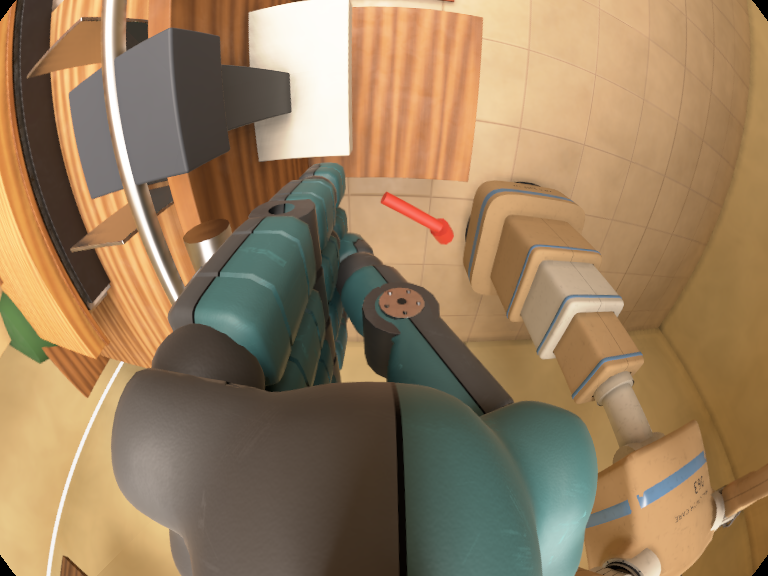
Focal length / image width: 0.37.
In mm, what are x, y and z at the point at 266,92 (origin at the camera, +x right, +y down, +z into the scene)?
(-128, -213, 236)

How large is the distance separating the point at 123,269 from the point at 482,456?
896mm

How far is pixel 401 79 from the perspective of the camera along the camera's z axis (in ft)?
1.70

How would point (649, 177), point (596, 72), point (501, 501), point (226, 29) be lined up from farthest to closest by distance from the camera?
point (649, 177) → point (596, 72) → point (226, 29) → point (501, 501)

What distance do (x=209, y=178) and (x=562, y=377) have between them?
198.4 centimetres

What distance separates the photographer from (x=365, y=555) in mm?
17

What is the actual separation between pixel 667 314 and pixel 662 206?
135.4 centimetres

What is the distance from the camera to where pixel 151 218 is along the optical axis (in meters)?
0.13

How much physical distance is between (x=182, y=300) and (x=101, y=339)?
36.57 inches

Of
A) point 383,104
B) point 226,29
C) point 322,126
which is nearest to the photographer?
point 226,29

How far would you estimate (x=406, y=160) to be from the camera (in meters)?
0.65

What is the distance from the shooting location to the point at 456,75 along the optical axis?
0.51 metres

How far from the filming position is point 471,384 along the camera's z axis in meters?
0.08

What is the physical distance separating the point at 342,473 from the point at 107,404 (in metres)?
2.36

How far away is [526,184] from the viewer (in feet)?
3.60

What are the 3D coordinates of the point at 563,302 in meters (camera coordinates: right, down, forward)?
(0.512, 0.041, 0.691)

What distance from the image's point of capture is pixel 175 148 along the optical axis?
10.1 cm

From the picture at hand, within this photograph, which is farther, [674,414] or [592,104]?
[674,414]

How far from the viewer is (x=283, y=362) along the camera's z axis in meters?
0.07

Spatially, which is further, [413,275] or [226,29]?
[413,275]

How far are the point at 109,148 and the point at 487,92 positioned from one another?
1.19 m

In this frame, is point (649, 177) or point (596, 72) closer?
point (596, 72)

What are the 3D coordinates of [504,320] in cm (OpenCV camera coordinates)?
(76.3, 20.6, 166.6)
